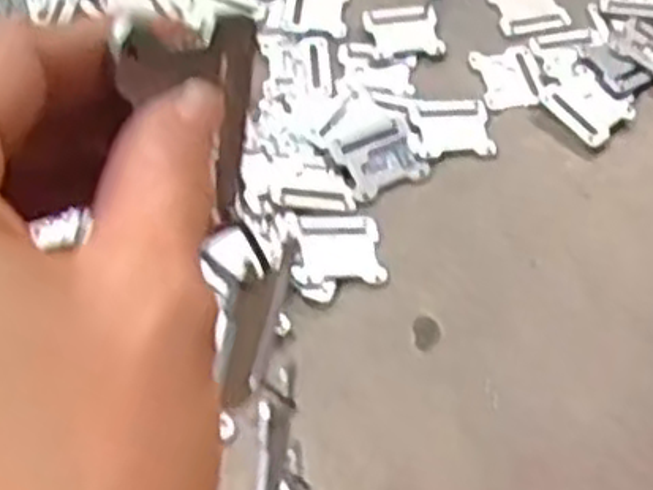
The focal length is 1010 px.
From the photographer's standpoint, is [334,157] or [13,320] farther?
[334,157]

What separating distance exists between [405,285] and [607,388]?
0.123 metres

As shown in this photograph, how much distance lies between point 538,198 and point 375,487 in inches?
8.18

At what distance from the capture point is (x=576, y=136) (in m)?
0.628

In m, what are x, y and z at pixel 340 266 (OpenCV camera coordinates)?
(0.008, 0.012, 0.567)

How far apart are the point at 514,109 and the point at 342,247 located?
15.8 cm

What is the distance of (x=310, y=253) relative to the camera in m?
0.567

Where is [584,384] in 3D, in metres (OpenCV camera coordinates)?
(0.138, 0.075, 0.536)

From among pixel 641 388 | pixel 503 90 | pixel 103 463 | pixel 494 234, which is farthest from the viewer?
pixel 503 90

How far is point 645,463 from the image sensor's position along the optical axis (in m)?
0.509

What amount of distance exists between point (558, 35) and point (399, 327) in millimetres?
260

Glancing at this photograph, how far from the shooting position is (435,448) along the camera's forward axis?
51.2 centimetres

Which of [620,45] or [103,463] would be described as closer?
[103,463]

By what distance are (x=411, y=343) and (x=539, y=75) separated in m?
0.219

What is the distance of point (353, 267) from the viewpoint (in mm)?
568

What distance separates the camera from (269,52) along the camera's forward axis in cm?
66.2

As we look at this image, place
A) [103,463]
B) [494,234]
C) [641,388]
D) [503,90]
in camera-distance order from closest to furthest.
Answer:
1. [103,463]
2. [641,388]
3. [494,234]
4. [503,90]

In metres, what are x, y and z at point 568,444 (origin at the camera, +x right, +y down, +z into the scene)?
(0.124, 0.102, 0.514)

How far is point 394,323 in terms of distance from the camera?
55.7 centimetres

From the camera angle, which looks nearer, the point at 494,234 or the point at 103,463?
the point at 103,463

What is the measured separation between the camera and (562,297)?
0.567 metres

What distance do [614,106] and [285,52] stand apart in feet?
0.713

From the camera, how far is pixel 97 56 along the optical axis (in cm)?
17.8
